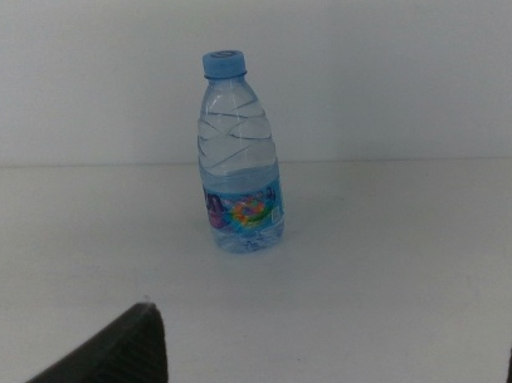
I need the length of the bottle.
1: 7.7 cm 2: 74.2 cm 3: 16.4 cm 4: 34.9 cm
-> 3
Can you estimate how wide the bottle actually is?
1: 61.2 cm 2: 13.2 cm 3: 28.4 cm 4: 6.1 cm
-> 4
